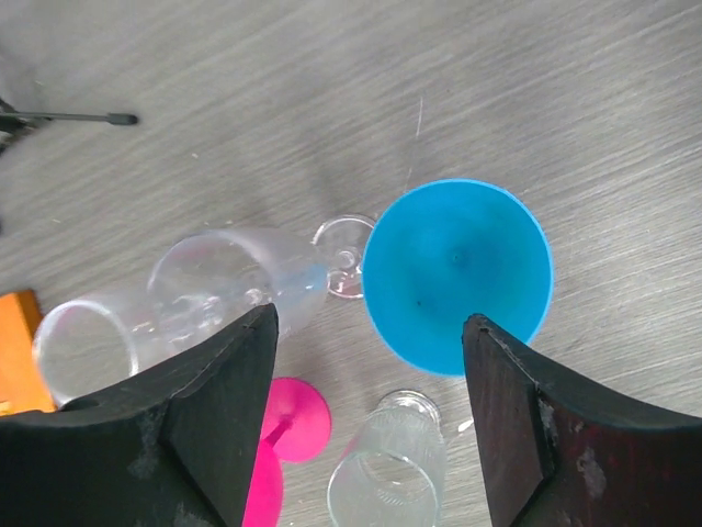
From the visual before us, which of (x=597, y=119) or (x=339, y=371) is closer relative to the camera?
(x=597, y=119)

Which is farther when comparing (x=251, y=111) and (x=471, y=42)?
(x=251, y=111)

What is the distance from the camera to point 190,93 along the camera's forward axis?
404 millimetres

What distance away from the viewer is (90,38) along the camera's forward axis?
1.392 ft

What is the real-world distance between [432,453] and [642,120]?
0.27 metres

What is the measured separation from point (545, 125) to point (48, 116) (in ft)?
1.31

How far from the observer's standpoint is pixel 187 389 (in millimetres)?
84

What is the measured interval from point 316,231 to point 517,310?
0.21 metres

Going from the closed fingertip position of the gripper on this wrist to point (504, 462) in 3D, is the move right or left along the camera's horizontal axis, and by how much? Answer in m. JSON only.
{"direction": "right", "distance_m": 0.027}

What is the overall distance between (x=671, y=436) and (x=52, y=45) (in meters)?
0.54

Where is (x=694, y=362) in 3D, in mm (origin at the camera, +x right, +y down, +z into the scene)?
(247, 71, 324)

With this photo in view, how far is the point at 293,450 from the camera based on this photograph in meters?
0.41

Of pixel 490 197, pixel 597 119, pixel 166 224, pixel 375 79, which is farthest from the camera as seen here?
pixel 166 224

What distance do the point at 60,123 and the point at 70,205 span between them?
7.4cm

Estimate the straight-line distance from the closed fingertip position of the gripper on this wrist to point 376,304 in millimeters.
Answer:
64

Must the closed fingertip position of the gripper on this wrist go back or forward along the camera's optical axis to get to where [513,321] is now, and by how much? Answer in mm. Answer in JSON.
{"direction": "forward", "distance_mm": 54}

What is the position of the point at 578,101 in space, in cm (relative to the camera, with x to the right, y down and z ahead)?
(16.3, -11.6, 32.8)

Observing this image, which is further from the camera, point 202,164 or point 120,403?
point 202,164

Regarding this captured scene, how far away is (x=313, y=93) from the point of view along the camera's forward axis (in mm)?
377

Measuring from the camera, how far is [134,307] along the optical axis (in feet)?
0.79

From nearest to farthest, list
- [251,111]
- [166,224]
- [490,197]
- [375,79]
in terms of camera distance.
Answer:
[490,197], [375,79], [251,111], [166,224]

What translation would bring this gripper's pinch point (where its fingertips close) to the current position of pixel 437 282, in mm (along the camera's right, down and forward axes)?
(36, -8, 75)

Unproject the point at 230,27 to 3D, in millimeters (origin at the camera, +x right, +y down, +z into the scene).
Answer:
(-97, -192, 390)

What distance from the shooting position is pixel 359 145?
0.37 metres

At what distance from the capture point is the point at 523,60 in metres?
0.34

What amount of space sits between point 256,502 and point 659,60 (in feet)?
1.25

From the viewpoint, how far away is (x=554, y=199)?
339 millimetres
